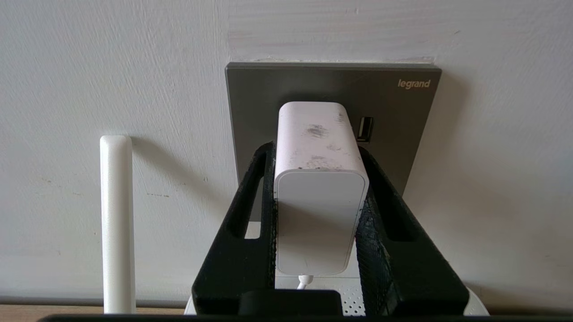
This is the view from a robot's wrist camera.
How far does the adapter at (x=320, y=179) extend at its longest (inches)? Digits only.
2.9
Distance, the adapter at (x=320, y=179) to the dark grey wall socket at (x=331, y=87) (inches)? Digits only.
1.9
Planning a pinch grasp: is the adapter at (x=320, y=179) narrower than the 0.52 inches finger gap?
No.
Do you think the dark grey wall socket at (x=331, y=87) or the adapter at (x=320, y=179) is closer to the camera?
adapter
